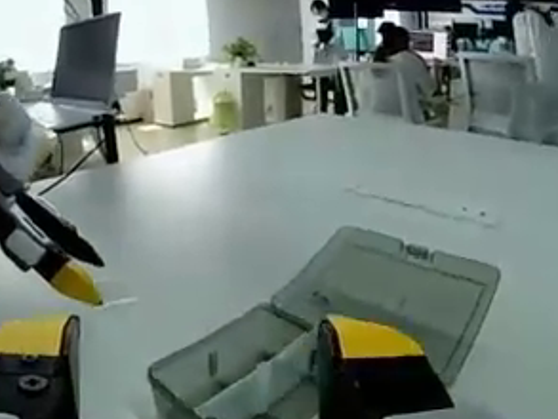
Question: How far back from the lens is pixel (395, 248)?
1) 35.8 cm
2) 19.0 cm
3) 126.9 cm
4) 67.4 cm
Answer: 1) 35.8 cm

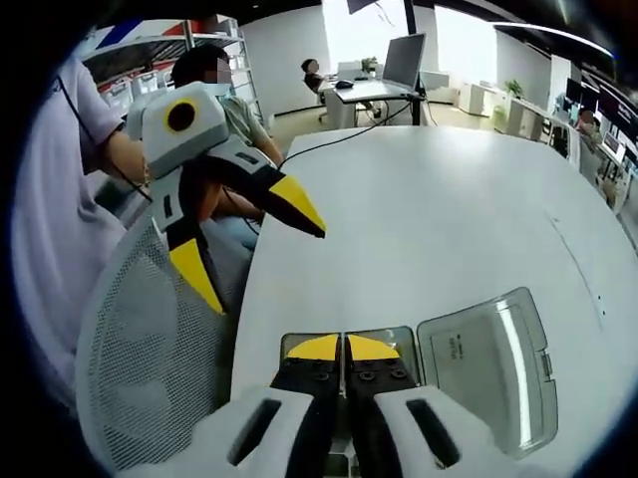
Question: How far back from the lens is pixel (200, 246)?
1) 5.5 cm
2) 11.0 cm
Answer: 2) 11.0 cm

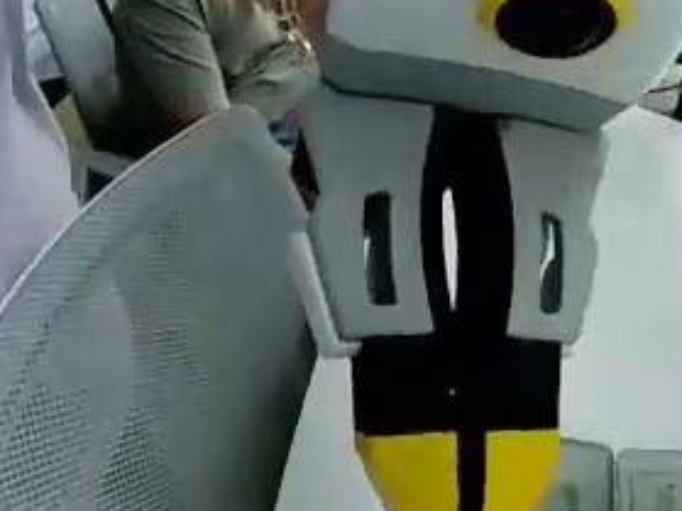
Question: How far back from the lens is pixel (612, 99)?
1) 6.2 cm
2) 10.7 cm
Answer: 2) 10.7 cm

